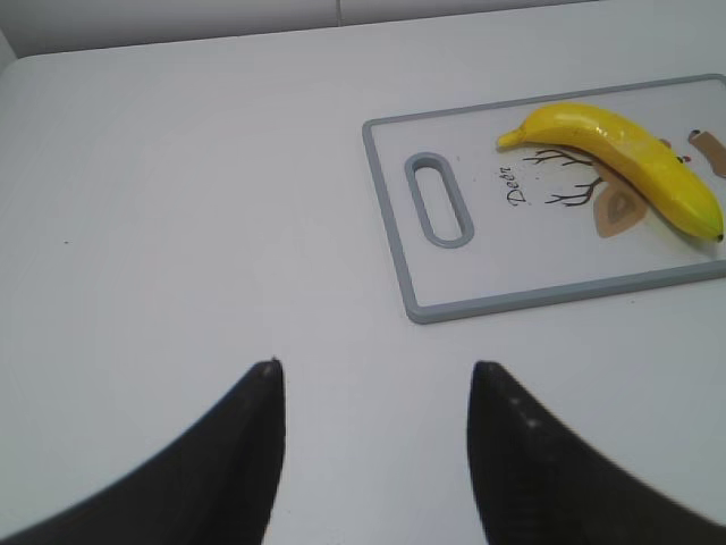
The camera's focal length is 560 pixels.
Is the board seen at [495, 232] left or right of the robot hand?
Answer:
right
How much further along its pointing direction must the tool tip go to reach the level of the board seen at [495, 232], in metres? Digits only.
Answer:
0.319
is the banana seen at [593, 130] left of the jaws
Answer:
No
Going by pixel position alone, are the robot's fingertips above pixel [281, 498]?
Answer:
Yes
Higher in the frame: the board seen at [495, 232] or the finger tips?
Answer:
The board seen at [495, 232]
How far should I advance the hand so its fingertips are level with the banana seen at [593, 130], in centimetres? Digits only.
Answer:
37.5
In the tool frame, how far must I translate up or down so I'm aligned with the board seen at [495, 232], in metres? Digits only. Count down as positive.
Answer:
0.063
